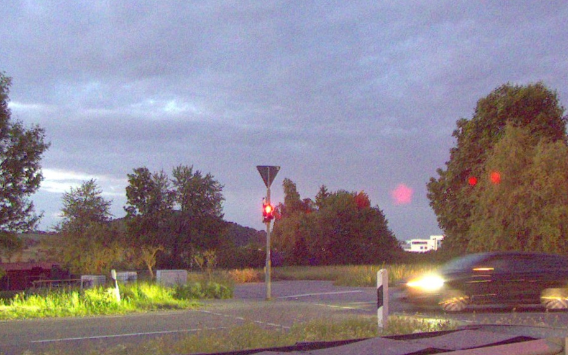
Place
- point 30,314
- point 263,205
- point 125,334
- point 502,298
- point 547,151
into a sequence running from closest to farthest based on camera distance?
point 125,334 → point 30,314 → point 502,298 → point 263,205 → point 547,151

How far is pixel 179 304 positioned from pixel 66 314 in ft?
11.5

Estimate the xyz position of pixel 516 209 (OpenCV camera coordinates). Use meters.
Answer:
(12.35, 1.78, 35.44)

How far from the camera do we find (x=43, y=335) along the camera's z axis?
1031 centimetres

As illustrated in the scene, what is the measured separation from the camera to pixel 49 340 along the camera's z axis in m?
9.70

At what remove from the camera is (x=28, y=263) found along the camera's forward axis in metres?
60.4

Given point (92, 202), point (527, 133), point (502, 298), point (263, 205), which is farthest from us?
point (92, 202)

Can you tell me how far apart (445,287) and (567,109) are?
99.1ft

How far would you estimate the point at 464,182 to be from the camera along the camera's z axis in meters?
41.6

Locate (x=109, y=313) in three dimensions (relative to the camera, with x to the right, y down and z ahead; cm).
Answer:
(-431, 323, 1449)

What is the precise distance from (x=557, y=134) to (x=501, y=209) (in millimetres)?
9754

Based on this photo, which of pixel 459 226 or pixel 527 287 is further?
pixel 459 226

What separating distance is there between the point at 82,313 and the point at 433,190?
33114 mm

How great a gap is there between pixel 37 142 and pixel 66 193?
5794 centimetres

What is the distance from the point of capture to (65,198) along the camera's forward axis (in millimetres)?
71681

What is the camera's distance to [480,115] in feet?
139

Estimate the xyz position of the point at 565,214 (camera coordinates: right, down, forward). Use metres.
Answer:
(14.89, 2.05, 35.51)

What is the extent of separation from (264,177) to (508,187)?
64.6 feet

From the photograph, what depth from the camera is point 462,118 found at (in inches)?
1720

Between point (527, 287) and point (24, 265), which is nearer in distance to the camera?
point (527, 287)

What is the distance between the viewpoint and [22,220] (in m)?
17.5

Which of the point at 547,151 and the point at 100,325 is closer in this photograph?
the point at 100,325

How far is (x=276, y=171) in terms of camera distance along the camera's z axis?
20950mm
